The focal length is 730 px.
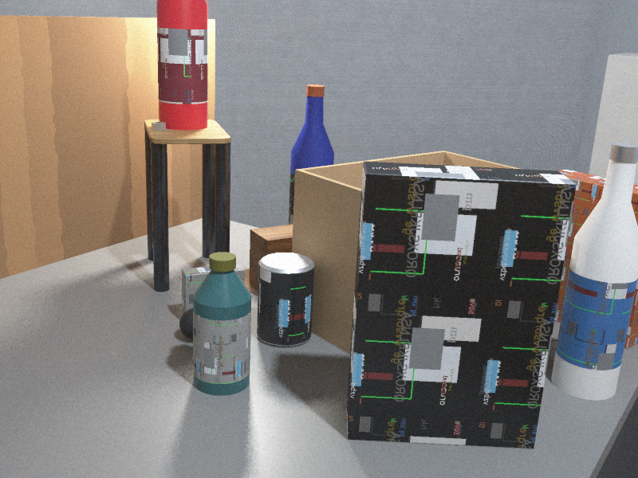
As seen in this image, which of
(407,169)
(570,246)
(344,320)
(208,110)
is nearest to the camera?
(407,169)

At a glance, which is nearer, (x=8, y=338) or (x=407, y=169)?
(x=407, y=169)

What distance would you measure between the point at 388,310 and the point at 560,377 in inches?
11.69

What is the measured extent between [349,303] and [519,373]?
10.30 inches

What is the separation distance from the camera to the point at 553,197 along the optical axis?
26.70 inches

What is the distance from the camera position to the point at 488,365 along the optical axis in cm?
73.3

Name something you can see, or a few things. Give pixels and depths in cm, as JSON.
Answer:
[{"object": "can", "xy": [285, 299], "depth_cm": 93.4}, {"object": "box", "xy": [454, 302], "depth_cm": 71.2}, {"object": "bottle", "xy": [222, 329], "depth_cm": 80.9}]

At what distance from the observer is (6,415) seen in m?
0.78

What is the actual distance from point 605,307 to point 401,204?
310 millimetres

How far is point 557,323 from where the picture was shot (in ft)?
3.53

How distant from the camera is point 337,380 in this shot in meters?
0.88

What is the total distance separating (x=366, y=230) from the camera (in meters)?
0.69

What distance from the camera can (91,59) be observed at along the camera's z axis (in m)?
1.19

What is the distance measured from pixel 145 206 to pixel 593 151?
176.5 centimetres

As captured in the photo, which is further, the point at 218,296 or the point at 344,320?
the point at 344,320

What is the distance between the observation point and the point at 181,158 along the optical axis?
1419mm

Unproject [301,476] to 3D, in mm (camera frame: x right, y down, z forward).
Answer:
(-17, 229, 700)

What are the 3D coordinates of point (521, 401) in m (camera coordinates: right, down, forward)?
(0.208, 0.167, 0.745)
